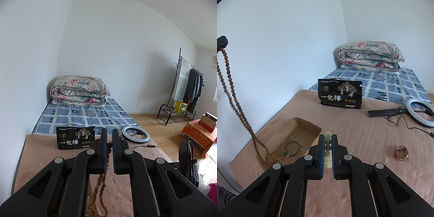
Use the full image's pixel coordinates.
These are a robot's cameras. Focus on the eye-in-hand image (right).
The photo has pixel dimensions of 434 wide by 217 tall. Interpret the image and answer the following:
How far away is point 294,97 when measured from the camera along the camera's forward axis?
2.337 ft

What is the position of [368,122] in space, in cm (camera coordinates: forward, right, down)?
(44.2, 19.5, 6.4)

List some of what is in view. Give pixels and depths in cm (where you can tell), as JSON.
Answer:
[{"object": "brown bead necklace", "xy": [230, 90]}, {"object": "cardboard box", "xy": [303, 124], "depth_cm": 45.1}, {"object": "tan blanket", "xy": [363, 133], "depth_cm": 39.8}, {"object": "pale green bead bracelet", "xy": [327, 151]}]

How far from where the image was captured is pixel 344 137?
0.401 meters

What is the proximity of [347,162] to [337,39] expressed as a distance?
1351 millimetres

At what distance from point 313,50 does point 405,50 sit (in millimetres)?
1257

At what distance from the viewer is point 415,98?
475mm

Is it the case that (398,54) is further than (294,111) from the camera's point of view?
Yes

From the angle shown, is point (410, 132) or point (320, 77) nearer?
point (410, 132)

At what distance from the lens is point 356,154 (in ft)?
1.094

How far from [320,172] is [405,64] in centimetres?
166.6

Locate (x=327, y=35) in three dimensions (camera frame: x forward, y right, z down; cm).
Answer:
(88.5, 1.2, -77.5)

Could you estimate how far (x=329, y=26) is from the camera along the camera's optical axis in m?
0.875

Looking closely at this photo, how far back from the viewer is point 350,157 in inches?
2.96

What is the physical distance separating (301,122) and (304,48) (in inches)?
23.45

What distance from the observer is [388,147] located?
0.321 meters

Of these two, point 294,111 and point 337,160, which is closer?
point 337,160

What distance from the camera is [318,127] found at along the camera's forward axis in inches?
15.21
